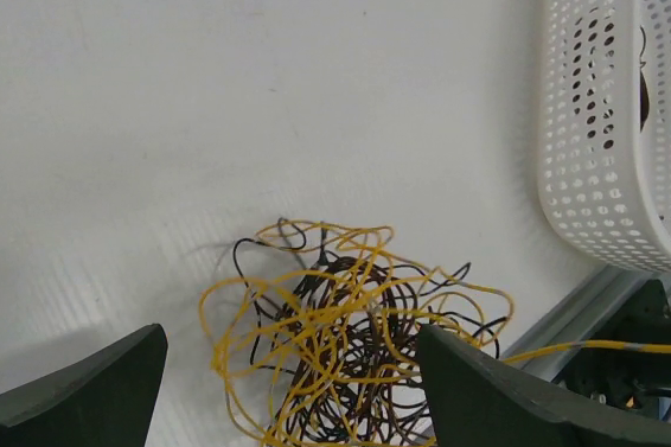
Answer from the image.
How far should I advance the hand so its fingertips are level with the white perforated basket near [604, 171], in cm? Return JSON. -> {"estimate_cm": 19.1}
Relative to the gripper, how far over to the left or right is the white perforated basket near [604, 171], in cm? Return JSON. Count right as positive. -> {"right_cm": 23.5}
